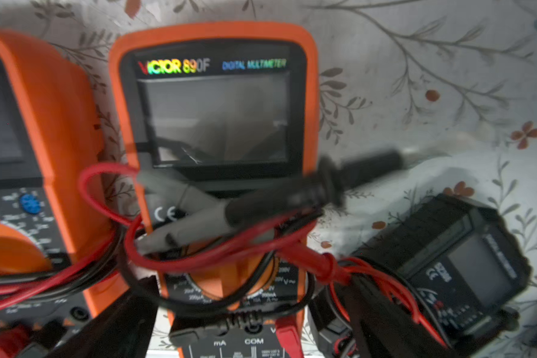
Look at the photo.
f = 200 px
Which of the orange multimeter at (x=38, y=140) or the red-cased multimeter at (x=215, y=89) could be slid left, as the camera sees it, without getting any closer to the other?
(a) the orange multimeter (b) the red-cased multimeter
Answer: (a) the orange multimeter
Reading the camera's view from left to right, is the gripper reached after the orange multimeter at (x=38, y=140)?
(a) no (b) yes
Answer: (b) yes
